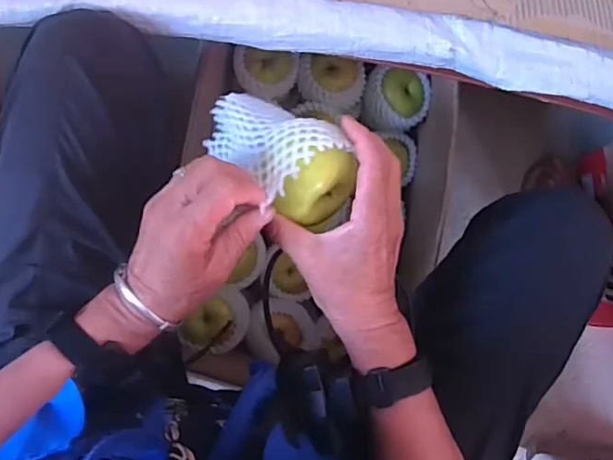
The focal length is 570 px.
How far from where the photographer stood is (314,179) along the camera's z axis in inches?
14.51

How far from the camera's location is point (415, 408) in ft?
1.23

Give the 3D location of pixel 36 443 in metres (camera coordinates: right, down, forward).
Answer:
(-0.141, 0.118, 0.267)

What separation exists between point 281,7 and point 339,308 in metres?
0.23

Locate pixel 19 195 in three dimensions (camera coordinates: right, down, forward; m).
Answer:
(-0.202, -0.024, 0.367)

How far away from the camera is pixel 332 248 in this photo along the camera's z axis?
14.78 inches

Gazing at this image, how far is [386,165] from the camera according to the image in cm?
37.9

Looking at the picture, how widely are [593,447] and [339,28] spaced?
30.92 inches

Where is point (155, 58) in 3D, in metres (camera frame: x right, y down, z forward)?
(-0.118, -0.139, 0.433)

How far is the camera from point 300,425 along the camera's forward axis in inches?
15.17

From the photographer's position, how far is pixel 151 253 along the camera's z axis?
339 mm

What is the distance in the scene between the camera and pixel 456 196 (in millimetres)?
834

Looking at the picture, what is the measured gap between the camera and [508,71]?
1.404 feet

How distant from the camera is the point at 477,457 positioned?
0.41 m
